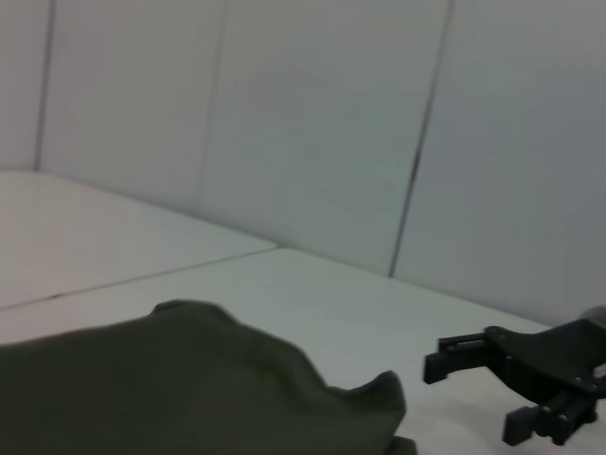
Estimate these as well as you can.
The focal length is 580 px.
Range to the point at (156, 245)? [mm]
about 818 mm
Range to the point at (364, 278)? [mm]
about 876 mm
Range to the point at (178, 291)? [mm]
about 645 mm
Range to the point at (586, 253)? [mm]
about 801 mm
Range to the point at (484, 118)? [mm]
about 829 mm
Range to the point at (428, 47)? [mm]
about 847 mm
